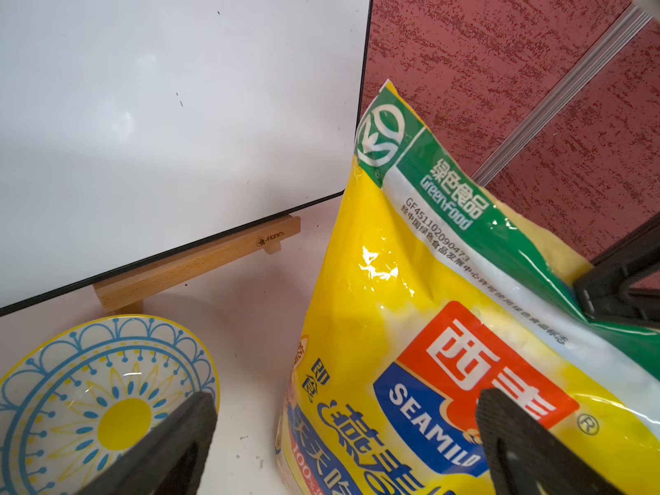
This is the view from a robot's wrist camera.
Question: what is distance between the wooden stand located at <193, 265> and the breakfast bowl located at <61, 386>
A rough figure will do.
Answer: about 11cm

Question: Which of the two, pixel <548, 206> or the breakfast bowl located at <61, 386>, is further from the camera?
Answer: pixel <548, 206>

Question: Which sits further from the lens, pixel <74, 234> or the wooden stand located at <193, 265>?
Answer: the wooden stand located at <193, 265>

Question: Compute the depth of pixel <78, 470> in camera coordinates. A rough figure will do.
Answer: about 19cm

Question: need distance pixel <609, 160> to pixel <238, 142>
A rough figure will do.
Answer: about 70cm

